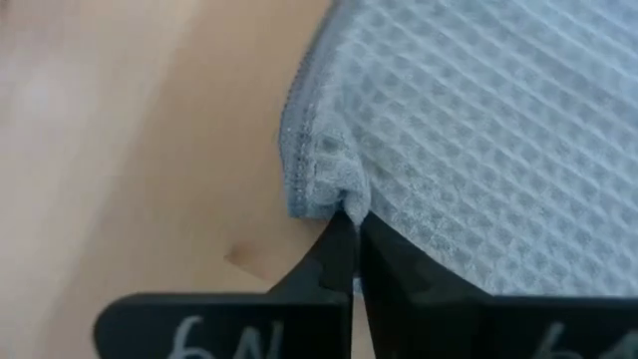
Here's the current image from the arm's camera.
- Looking at this photo, what's the depth of the surface at (234, 60)?
- Depth: 4.0 inches.
- At what distance from the camera does the surface at (122, 71) appear?
- Somewhere near 3.9 inches.
- The surface at (502, 34) is less than 8 inches from camera, true? Return a boolean.
- true
